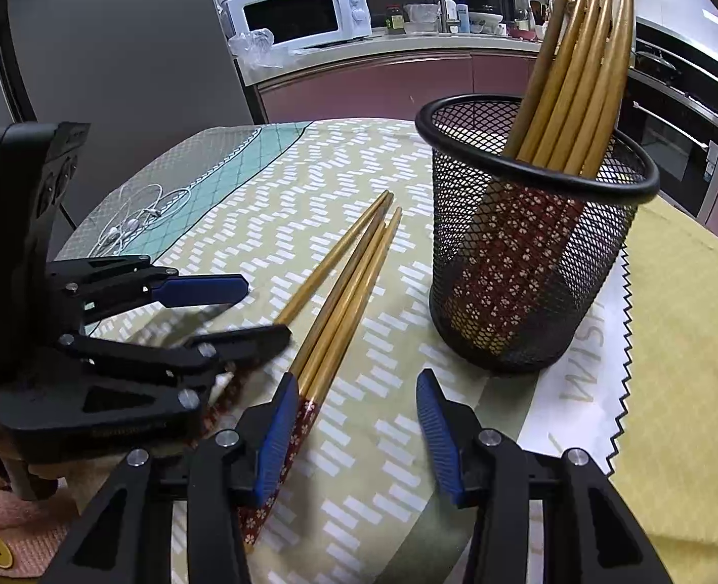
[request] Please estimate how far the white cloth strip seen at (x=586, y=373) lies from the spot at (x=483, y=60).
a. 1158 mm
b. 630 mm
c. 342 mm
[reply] a
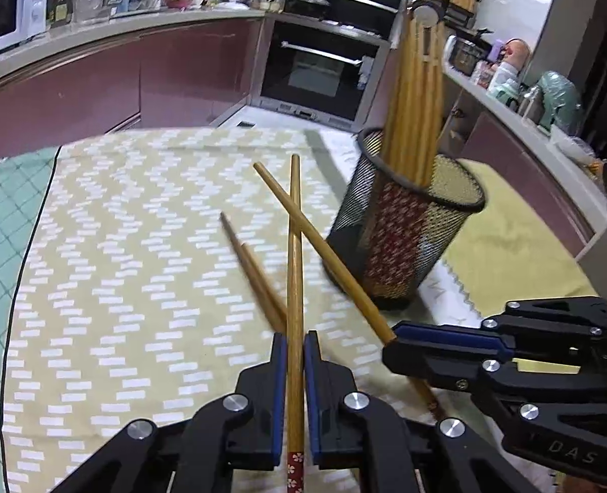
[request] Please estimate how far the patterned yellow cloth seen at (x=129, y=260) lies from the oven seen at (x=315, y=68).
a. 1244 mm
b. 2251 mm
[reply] b
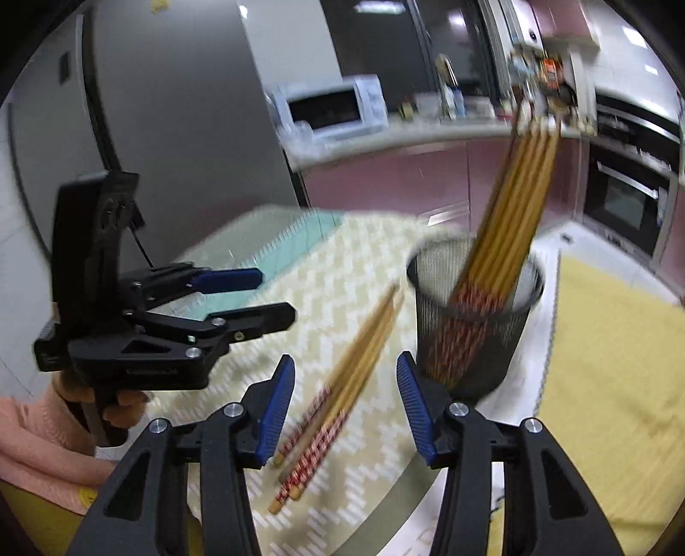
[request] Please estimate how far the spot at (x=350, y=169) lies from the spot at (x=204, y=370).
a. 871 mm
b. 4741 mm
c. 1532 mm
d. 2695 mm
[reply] a
